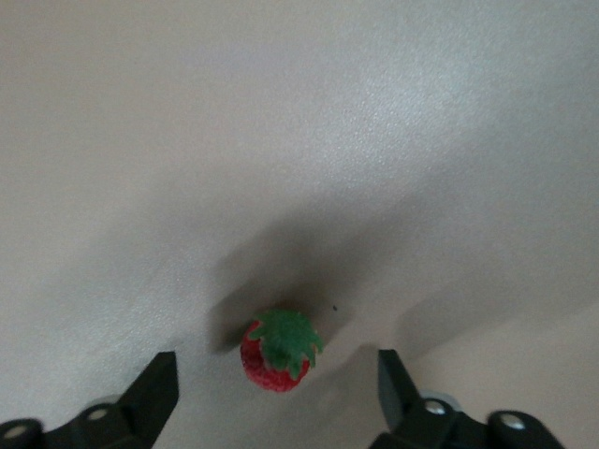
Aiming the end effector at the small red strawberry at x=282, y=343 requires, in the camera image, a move up.
